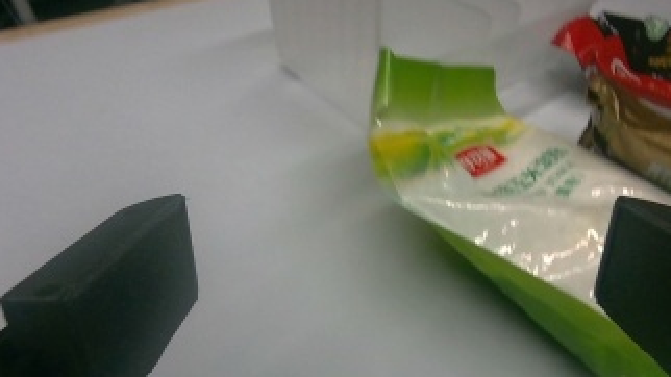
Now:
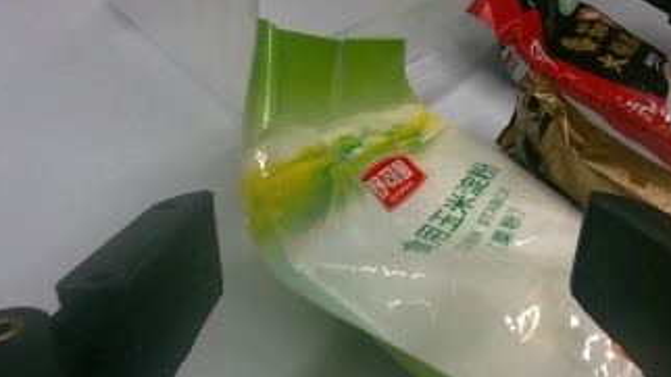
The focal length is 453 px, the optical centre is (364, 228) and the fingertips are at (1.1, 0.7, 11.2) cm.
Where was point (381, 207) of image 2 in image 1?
[467, 175]
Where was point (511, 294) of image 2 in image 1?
[568, 222]
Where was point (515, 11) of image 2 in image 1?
[595, 37]
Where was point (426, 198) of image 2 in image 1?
[504, 171]
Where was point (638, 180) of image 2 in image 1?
out of view
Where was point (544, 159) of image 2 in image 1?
[606, 138]
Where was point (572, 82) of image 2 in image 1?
[653, 89]
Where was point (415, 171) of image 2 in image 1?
[498, 156]
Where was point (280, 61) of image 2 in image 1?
[395, 77]
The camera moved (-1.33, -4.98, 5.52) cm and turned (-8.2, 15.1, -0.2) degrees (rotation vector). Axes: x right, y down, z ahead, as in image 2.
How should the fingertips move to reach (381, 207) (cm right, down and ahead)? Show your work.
Match in image 1: (467, 175)
Lens distortion: small
With the camera's turn undone = (467, 175) rotated by (8.2, -15.1, 0.2) degrees = (347, 110)
Shift in y = 110 - 207 = -97 px
Pixels from centre = 110 - 228 = -118 px
Depth = (focal length * move down - pixels from centre * move ahead) / shift = (453 * (-4.98) - (-118) * 5.52) / (-97) = (-2255.94 - (-651.36)) / (-97) = -1604.58 / (-97) = 16.5 cm
Right of the camera = (x - centre x) * depth / focal length = (381 - 364) * 16.5 / 453 = 0.6 cm
Down from the camera = (y - centre y) * depth / focal length = (207 - 228) * 16.5 / 453 = -0.8 cm
From the fingertips = (right, down, depth) - fingertips = (0.6, -0.8, 16.5) - (1.1, 0.7, 11.2) = (-0.5, -1.5, 5.3) cm
Between the fingers? no
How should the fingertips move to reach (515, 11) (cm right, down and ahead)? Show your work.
Match in image 1: (595, 37)
Lens distortion: small
With the camera's turn undone = (595, 37) rotated by (8.2, -15.1, 0.2) degrees = (471, -22)
Shift in x = 471 - 515 = -44 px
Pixels from centre = 471 - 364 = 107 px
Depth = (focal length * move right - pixels from centre * move ahead) / shift = (453 * (-1.33) - 107 * 5.52) / (-44) = (-602.49 - 590.64) / (-44) = -1193.13 / (-44) = 27.1 cm
Right of the camera ~ 9.1 cm
Down from the camera ~ -13.1 cm
From the fingertips = (right, down, depth) - fingertips = (9.1, -13.1, 27.1) - (1.1, 0.7, 11.2) = (8.0, -13.8, 15.9) cm
Between the fingers? no
